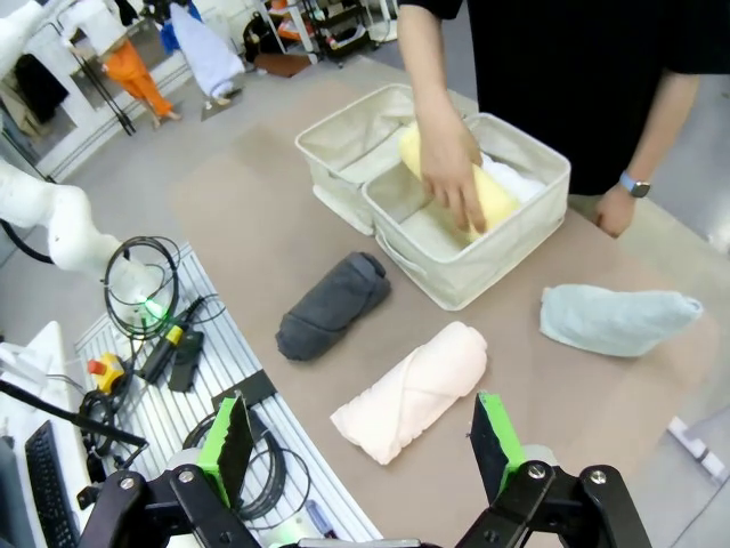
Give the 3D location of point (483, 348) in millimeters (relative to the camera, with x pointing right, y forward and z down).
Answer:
(157, 538, 87)

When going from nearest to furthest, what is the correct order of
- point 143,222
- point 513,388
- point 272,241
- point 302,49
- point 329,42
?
point 513,388, point 272,241, point 143,222, point 329,42, point 302,49

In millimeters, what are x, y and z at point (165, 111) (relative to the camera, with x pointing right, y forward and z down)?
(-1799, 3198, -1548)

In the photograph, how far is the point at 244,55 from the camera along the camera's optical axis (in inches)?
140.43

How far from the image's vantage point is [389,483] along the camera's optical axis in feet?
1.740

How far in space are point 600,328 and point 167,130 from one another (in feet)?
12.094

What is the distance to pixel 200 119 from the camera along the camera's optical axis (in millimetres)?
3095

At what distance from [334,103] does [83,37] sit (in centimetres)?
327.7

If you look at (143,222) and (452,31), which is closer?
(143,222)

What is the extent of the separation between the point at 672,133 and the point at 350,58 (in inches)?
114.59

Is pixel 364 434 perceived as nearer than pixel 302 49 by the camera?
Yes

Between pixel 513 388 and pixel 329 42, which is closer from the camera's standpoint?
pixel 513 388

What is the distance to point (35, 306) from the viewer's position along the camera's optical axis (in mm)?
2486

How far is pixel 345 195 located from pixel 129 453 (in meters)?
0.747

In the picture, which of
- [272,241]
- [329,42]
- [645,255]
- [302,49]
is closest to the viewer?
[272,241]

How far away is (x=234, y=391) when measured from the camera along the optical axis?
82.1 centimetres

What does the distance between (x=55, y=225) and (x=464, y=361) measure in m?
0.832

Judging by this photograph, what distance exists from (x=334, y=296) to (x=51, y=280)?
3095mm

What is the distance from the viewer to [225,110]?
305.1 centimetres

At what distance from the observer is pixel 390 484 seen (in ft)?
1.735

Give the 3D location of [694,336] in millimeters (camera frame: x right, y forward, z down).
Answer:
(519, 505, 83)

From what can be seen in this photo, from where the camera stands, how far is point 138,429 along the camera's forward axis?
0.839 metres

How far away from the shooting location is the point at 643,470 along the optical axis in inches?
44.17
